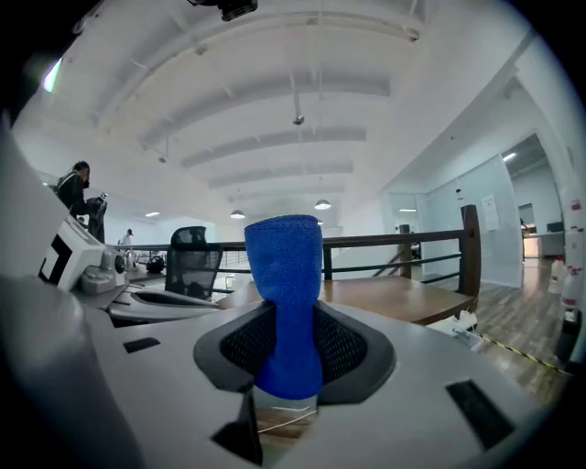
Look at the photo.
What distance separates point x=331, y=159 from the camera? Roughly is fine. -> ~159 inches
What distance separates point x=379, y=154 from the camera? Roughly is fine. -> ~100 inches
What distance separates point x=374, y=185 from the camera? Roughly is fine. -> ~119 inches
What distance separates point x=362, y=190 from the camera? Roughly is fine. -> ~153 inches
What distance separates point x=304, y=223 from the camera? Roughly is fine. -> ~4 inches
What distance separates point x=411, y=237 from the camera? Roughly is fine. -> ~35 inches
